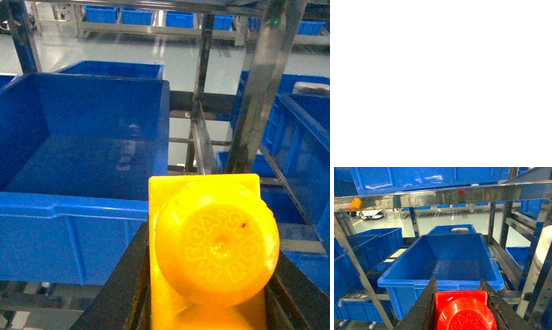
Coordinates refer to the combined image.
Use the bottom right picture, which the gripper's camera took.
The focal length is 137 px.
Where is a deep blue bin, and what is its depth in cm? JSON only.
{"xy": [446, 258], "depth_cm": 84.0}
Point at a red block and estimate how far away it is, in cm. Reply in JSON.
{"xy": [461, 311], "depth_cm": 6.6}
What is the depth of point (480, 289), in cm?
9.4
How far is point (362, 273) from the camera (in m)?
0.547
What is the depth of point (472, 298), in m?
0.074
